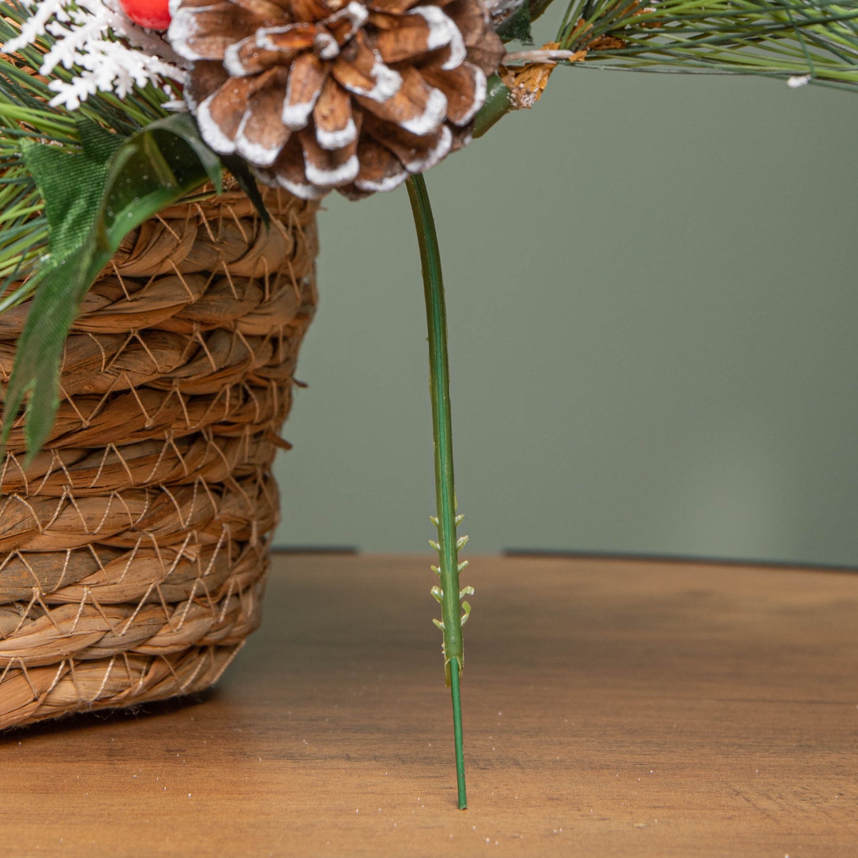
Set the gripper width for the pine cone scale @ (x=260, y=124): how wide is it? 0.9 cm
